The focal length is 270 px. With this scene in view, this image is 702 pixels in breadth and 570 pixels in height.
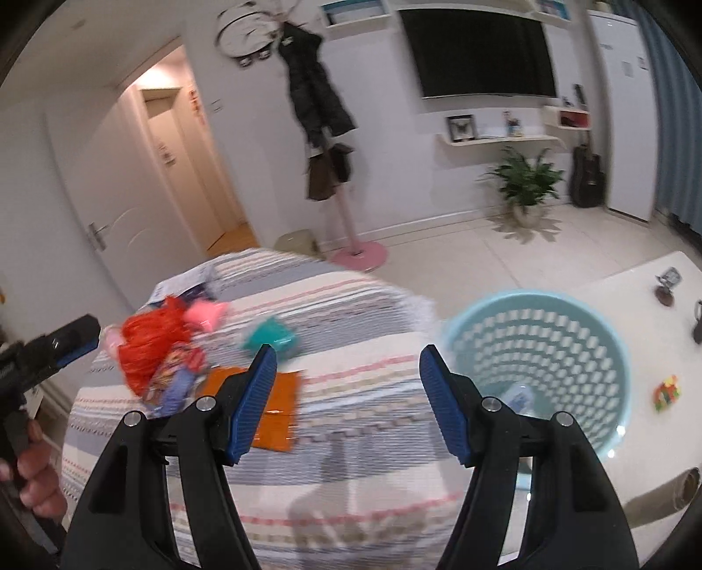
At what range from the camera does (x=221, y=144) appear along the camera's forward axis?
4.795 feet

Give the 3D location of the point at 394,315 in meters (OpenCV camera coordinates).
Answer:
(0.043, 0.030, 0.262)

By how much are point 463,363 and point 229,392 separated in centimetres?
35.1

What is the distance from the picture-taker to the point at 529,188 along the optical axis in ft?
4.158

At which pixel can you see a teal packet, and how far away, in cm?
(270, 335), 24.3 cm

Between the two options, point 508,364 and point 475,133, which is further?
point 475,133

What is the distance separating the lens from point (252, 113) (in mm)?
1354

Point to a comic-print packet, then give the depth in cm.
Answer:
(173, 377), 20.9 cm

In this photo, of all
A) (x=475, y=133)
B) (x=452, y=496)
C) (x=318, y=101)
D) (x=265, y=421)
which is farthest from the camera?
(x=475, y=133)

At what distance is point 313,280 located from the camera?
33.7 cm

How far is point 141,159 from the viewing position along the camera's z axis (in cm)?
152.0

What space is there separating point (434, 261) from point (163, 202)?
7.127ft

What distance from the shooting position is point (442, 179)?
161.6 centimetres

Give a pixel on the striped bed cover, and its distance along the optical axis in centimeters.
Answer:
[351, 307], 28.3 centimeters

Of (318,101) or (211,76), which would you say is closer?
(318,101)

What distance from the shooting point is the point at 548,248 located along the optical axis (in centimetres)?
130.4

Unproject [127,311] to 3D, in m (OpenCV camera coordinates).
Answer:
(-1.449, 0.177, 1.306)

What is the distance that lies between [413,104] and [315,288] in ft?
5.066

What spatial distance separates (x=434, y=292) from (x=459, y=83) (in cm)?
126.0

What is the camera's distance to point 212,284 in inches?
14.30

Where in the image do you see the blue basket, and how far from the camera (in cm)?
(538, 346), 34.2 cm
